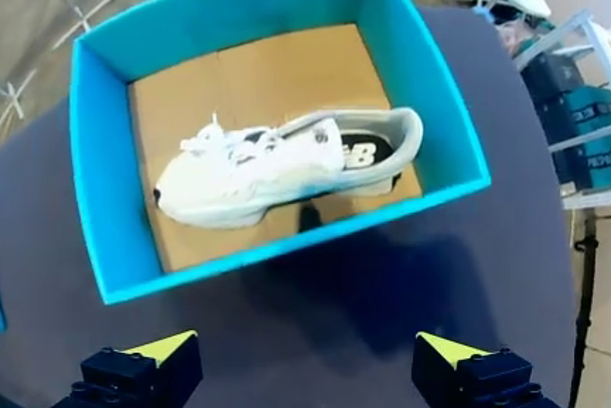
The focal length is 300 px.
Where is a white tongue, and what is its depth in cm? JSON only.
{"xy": [314, 143], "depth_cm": 26.2}
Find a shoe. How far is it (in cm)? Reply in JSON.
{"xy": [227, 177], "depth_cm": 27.2}
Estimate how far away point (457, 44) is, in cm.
39.7
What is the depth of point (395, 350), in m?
0.38
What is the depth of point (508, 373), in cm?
6.6
